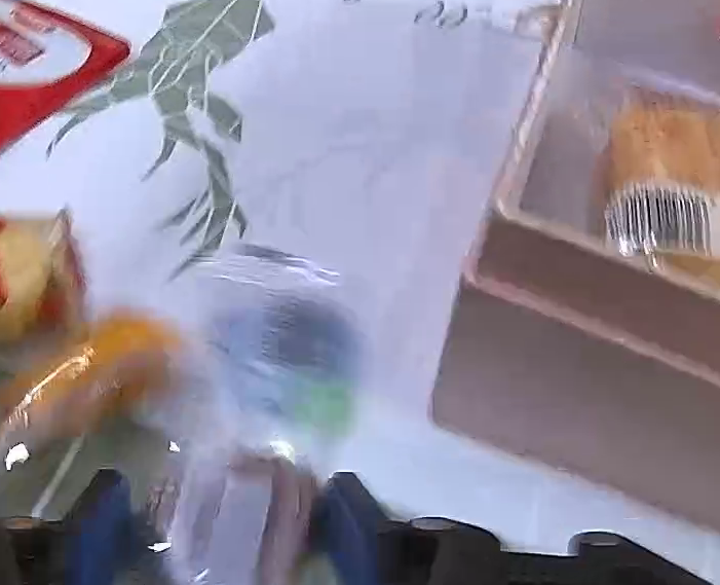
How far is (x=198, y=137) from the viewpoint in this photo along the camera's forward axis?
25.4 cm

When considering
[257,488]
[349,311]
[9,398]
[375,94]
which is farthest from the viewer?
[375,94]

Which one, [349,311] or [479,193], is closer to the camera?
[349,311]

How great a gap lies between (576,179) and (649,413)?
4.03 inches

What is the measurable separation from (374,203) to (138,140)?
0.279ft

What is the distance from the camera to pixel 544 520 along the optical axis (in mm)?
172

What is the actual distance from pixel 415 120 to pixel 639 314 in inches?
5.78

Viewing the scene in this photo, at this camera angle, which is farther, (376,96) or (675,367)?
(376,96)

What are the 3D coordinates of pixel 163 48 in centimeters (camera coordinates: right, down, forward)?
(-7.6, -9.8, 29.0)

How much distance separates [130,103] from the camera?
0.265 m

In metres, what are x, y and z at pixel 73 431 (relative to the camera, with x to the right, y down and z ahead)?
(-0.067, 0.033, 0.170)

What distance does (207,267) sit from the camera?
217mm

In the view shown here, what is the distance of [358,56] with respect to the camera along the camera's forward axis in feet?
0.959

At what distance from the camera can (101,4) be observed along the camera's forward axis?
0.314m

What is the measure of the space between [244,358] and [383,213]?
6.7 cm

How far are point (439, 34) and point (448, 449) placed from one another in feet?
0.625

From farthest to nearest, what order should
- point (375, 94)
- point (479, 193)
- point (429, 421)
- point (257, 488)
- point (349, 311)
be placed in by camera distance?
point (375, 94)
point (479, 193)
point (349, 311)
point (429, 421)
point (257, 488)

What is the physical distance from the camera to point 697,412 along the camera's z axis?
0.147 meters

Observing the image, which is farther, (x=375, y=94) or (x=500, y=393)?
(x=375, y=94)

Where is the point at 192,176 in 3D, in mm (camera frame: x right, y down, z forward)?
(-53, -38, 241)

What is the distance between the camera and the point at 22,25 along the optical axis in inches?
10.73

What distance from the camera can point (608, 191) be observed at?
208mm

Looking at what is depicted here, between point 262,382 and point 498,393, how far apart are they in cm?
6.0
